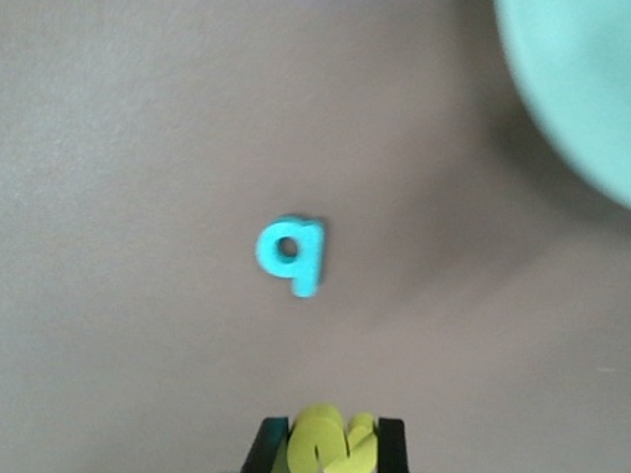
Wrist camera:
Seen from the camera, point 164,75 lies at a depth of 21.6 cm.
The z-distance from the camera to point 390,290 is 24.2 cm.
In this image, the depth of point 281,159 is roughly 22.4 cm.
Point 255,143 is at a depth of 22.3 cm.
